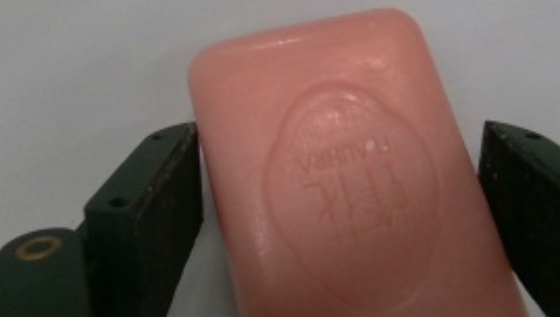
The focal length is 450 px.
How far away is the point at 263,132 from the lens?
90 mm

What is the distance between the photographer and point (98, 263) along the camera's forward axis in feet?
0.219

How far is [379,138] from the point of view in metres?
0.090

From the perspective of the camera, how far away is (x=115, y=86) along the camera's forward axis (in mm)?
119

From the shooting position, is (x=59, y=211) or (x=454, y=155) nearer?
(x=454, y=155)

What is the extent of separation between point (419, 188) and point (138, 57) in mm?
80

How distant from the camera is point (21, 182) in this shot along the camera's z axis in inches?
4.48

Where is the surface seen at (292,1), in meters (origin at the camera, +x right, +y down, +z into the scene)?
(0.004, -0.044, 0.125)

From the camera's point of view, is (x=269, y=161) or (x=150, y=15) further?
(x=150, y=15)

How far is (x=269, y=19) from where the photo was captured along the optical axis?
124 mm

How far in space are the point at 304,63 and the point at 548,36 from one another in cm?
7.9

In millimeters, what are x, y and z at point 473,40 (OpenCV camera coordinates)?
(54, -33, 123)

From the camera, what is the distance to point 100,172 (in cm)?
11.4

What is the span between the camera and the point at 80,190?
0.372ft

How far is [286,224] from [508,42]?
0.281ft

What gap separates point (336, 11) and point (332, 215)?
6.5 cm

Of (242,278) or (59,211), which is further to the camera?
(59,211)

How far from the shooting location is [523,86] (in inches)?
4.74

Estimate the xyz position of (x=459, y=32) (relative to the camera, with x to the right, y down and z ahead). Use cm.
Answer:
(5.0, -3.5, 12.4)

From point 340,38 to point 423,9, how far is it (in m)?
0.045

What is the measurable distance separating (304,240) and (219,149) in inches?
0.93
